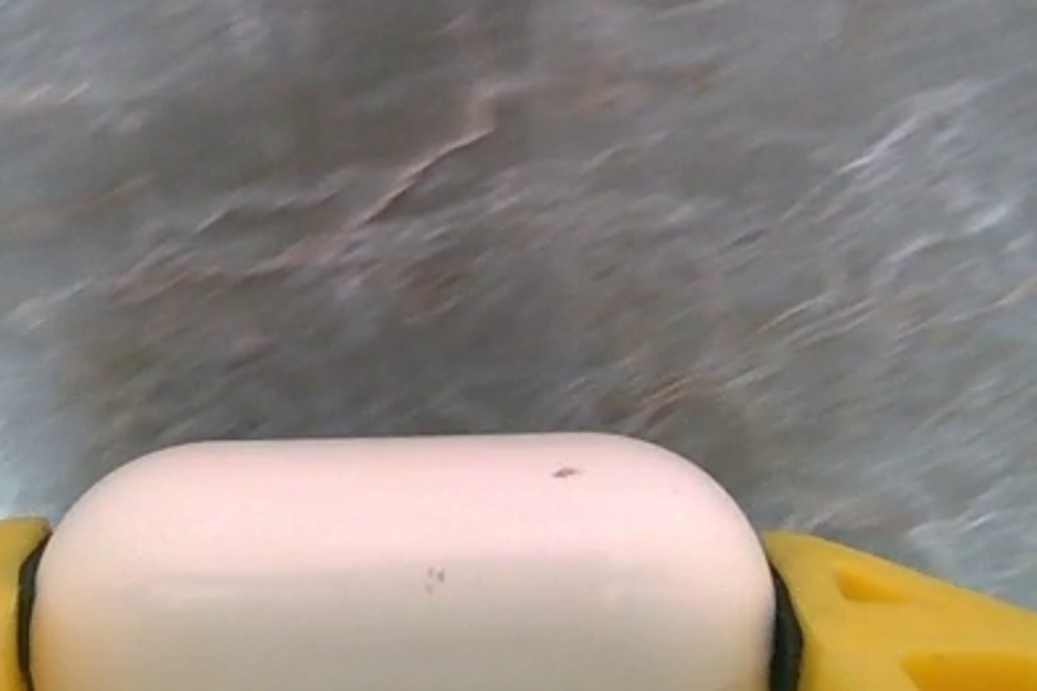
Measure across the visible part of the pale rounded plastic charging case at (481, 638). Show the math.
Physical span ≈ 5.2 cm
Opposite edges: (32, 638), (769, 638)
Span in pixels = 769 − 32 = 737 px
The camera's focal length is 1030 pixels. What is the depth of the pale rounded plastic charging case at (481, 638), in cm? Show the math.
Depth = focal length × physical span ÷ span in pixels = 1030 × 5.2 ÷ 737 = 7.3 cm
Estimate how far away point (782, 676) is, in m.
0.073
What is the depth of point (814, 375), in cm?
11.3
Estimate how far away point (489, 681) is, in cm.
6.9
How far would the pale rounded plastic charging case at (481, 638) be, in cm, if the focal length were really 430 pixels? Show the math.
Depth = focal length × physical span ÷ span in pixels = 430 × 5.2 ÷ 737 = 3.0 cm
